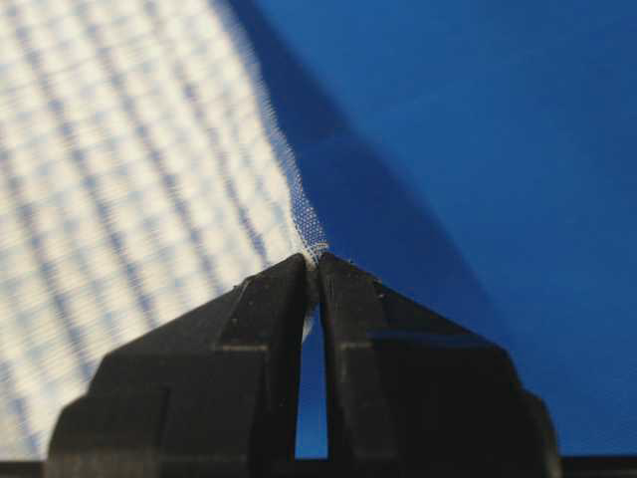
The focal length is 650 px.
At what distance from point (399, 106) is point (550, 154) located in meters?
0.062

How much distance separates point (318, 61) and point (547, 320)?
0.137 meters

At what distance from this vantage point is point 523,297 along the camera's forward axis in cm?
23.0

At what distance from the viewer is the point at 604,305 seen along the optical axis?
0.751ft

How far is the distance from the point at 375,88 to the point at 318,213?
0.198ft

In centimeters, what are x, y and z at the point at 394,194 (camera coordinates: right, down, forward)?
(3.1, -2.0, 24.6)

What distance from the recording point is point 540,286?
232 mm

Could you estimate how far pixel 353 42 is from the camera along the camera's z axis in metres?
0.271

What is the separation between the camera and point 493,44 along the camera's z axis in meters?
0.270

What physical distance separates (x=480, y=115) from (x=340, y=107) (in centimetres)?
5.6

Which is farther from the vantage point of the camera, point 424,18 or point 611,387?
point 424,18

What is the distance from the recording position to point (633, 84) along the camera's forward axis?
0.262 metres

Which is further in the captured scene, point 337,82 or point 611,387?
point 337,82

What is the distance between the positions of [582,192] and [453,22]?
0.298 feet

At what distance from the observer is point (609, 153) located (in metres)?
0.251

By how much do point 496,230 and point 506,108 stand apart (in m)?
0.054

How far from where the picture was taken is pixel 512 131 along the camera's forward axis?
0.255 meters

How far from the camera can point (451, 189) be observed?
0.808 ft

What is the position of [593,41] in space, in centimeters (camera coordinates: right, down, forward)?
(11.7, -8.7, 27.0)

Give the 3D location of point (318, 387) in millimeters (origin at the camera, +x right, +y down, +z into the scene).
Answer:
(1, 47, 219)
